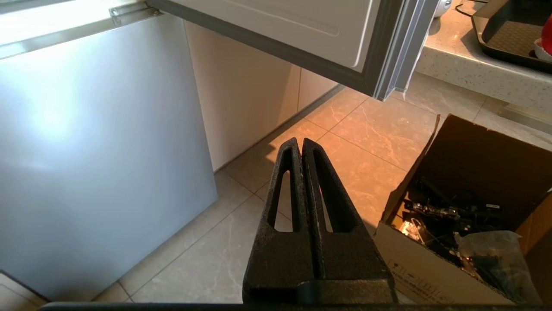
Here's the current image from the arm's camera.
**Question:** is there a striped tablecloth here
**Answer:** nope

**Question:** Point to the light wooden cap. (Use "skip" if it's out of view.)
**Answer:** skip

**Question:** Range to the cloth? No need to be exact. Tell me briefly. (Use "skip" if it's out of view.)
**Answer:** skip

